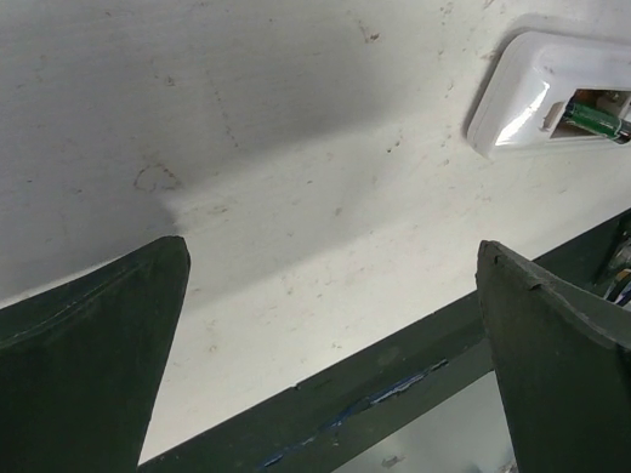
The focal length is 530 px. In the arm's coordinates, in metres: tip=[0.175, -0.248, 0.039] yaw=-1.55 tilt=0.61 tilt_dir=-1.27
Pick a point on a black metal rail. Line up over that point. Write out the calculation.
Black metal rail: at (370, 382)
Spot straight below the gripper: (279, 186)
Error right in the picture ≈ 0.042 m
Error up in the picture ≈ -0.174 m
Picture right, in the arm's axes = (cos(yaw), sin(yaw)) = (cos(-1.55), sin(-1.55)) = (0.021, -1.000)
Picture up, in the arm's axes = (-sin(yaw), cos(yaw)) = (1.000, 0.021)
Move = error right × picture right + error up × picture up = 0.042 × (0.021, -1.000) + (-0.174) × (1.000, 0.021) = (-0.173, -0.046) m
New position = tip + move = (0.175, -0.248) + (-0.173, -0.046) = (0.002, -0.294) m
Distance to move = √((-0.173)² + (-0.046)²) = 0.179 m
Lined up before moving (within 0.02 m)? 0.179 ≥ 0.02, so no
